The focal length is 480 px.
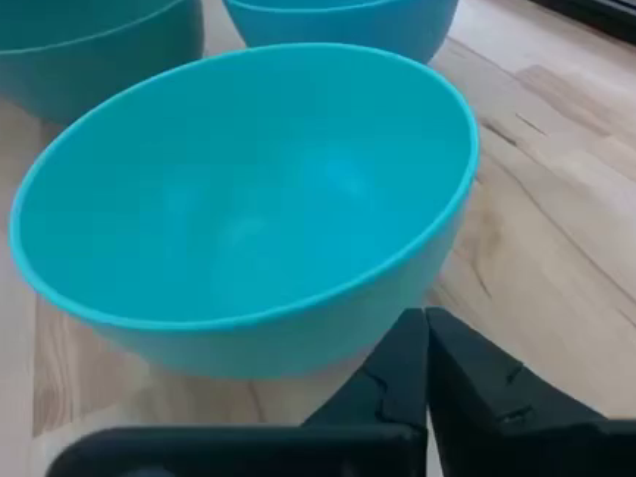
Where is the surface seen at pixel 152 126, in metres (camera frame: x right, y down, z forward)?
(-0.067, -0.046, 0.205)

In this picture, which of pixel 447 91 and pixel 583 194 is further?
pixel 583 194

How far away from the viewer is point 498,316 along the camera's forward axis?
18.5 centimetres

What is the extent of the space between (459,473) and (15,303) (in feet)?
0.75

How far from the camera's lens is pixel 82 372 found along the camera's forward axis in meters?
0.20

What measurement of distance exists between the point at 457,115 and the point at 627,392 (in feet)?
0.37

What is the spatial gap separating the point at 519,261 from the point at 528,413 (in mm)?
158

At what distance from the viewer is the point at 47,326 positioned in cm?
22.4

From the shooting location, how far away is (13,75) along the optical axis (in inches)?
10.82

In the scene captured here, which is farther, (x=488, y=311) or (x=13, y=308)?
(x=13, y=308)

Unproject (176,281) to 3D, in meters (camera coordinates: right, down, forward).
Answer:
(-0.056, 0.017, 0.201)

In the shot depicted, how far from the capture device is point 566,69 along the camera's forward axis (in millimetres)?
310

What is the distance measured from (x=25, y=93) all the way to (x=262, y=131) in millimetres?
153

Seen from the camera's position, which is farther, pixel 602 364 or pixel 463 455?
pixel 602 364

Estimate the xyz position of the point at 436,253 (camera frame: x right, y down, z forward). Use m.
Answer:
(0.034, 0.004, 0.131)

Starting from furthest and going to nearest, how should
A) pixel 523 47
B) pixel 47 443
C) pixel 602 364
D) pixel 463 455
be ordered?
pixel 523 47 > pixel 47 443 > pixel 602 364 > pixel 463 455

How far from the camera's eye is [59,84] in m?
0.28

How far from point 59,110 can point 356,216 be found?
7.80 inches

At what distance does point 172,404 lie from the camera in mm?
185

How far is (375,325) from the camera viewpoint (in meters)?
0.14

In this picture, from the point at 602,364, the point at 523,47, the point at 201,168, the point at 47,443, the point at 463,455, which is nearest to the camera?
the point at 463,455

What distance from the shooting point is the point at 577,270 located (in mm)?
193

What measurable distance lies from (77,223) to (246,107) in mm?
87
